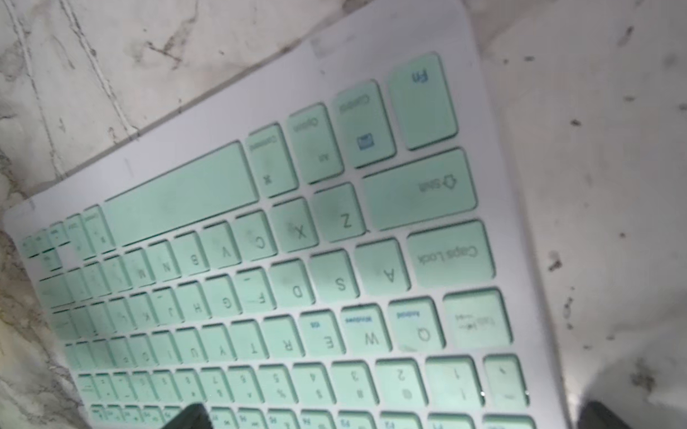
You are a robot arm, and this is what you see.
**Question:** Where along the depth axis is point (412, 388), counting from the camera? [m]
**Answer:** Maybe 0.12 meters.

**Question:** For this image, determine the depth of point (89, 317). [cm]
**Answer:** Estimated at 21 centimeters.

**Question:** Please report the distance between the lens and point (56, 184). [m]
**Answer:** About 0.20 meters from the camera.

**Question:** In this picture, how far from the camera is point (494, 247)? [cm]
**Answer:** 9 centimeters or so.

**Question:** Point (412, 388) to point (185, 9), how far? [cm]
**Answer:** About 13 centimeters, straight-line.

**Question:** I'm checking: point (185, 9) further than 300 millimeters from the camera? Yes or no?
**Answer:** No.

